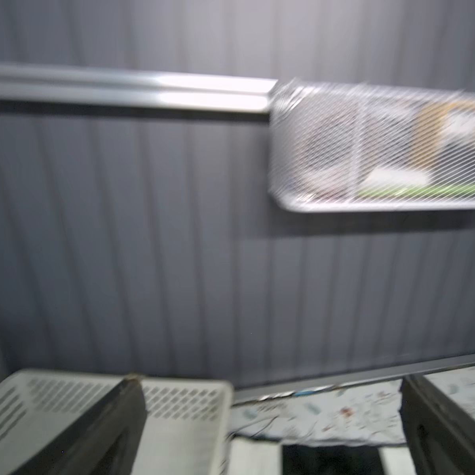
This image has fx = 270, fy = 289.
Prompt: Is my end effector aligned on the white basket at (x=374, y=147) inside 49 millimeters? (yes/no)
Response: no

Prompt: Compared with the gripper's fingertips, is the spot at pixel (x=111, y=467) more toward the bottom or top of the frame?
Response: The spot at pixel (x=111, y=467) is nearer the bottom of the frame than the gripper's fingertips.

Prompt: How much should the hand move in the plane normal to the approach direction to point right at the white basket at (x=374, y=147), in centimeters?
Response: You'd move 11.4 centimeters to the right and 3.8 centimeters up.

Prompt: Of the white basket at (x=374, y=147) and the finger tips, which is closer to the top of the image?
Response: The white basket at (x=374, y=147) is nearer the top of the image than the finger tips.

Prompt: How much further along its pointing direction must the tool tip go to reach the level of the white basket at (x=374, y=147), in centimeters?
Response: 23.5 centimeters or so.

